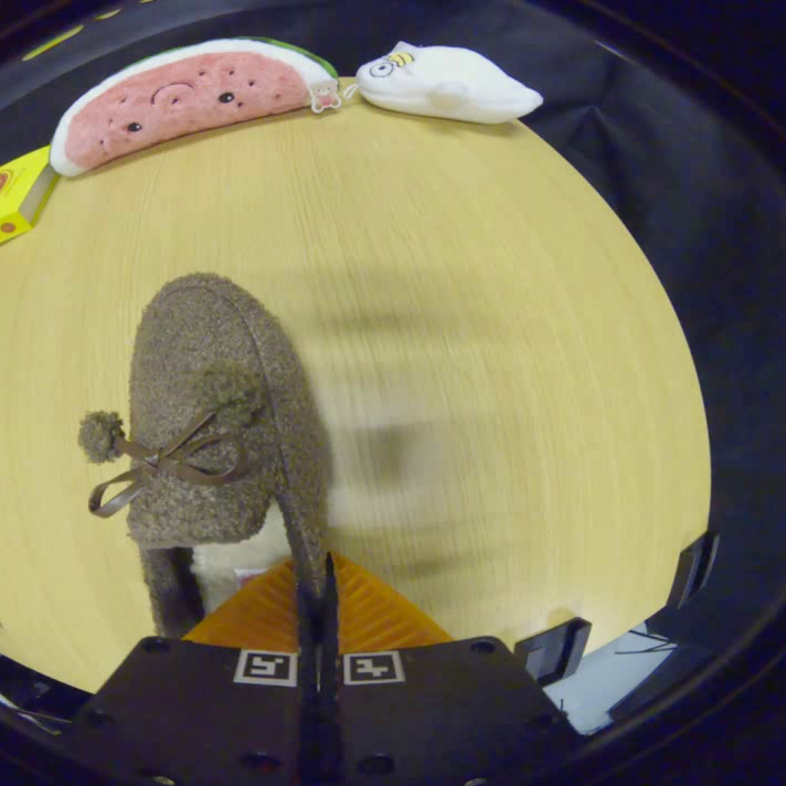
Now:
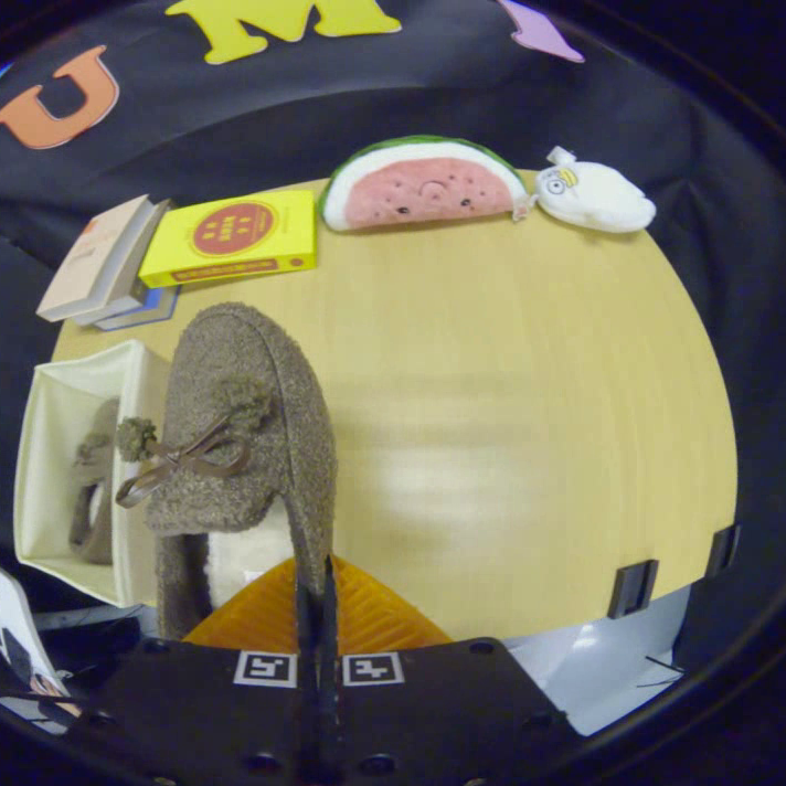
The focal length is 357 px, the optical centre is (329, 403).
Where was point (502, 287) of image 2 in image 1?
[263, 194]
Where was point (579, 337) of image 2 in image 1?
[404, 253]
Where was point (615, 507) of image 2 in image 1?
[496, 575]
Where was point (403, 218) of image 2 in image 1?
[138, 137]
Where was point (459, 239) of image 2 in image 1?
[219, 147]
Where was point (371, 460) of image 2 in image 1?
[41, 508]
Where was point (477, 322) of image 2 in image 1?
[201, 253]
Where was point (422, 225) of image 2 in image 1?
[172, 143]
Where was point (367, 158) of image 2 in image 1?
[96, 88]
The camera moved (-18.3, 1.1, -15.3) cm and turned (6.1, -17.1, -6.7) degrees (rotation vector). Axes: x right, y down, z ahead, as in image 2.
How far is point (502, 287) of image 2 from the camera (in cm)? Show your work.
Match in image 1: (263, 194)
Lens distortion: too large to triangulate
Depth by eye ≈ 39.8 cm
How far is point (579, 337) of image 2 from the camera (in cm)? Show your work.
Match in image 1: (404, 253)
Lens distortion: too large to triangulate
Depth by eye ≈ 35.1 cm
